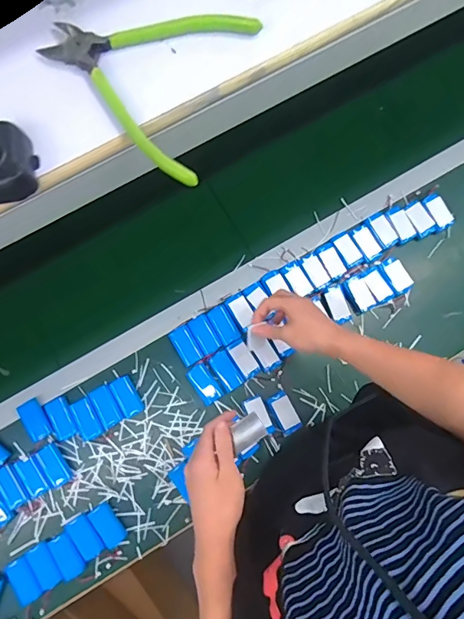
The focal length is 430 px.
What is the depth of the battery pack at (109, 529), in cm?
71.2
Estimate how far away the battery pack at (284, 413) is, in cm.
74.3
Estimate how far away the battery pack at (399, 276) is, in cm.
78.7
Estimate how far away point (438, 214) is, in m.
0.80
